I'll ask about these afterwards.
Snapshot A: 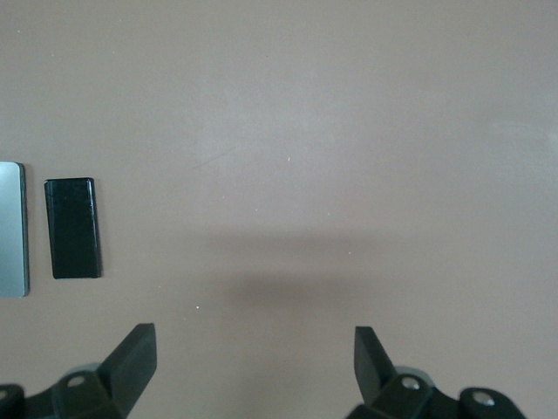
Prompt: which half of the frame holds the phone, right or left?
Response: left

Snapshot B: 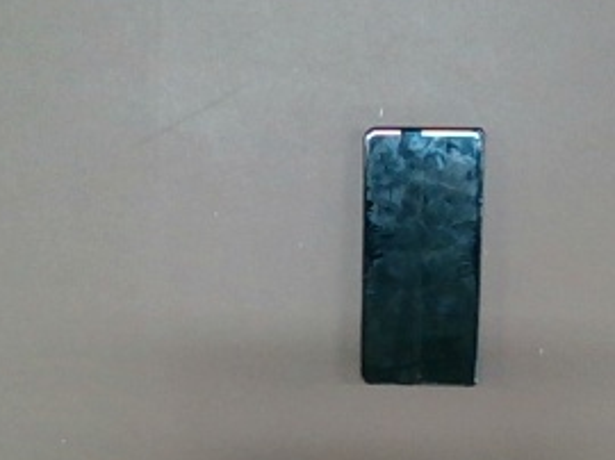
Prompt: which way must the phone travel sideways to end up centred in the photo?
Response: left

